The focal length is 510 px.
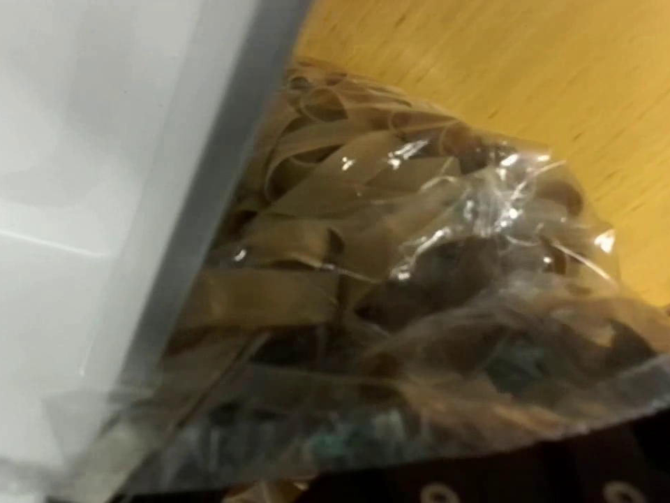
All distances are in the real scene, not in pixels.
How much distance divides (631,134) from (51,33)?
259 millimetres

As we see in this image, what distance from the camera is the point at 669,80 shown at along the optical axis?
9.21 inches

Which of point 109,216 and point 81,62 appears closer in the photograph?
point 81,62

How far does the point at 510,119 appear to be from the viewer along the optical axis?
0.239 meters

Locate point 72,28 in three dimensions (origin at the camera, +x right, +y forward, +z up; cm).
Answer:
(-10.2, 19.7, 8.7)

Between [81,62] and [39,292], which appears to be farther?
[39,292]

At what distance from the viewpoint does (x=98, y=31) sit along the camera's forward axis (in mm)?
199

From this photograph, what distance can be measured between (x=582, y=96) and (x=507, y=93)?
0.117ft

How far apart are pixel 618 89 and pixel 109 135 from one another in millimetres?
229

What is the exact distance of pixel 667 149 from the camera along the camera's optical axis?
10.11 inches

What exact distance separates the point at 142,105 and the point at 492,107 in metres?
0.154

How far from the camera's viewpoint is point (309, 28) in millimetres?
205

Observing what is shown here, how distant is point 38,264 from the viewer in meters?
0.251

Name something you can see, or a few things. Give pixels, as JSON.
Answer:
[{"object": "bag", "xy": [376, 230]}]

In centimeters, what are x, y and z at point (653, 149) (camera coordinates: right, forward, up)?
(15.6, 25.6, 5.0)

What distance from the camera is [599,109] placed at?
23.9 cm

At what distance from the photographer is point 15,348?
0.723ft
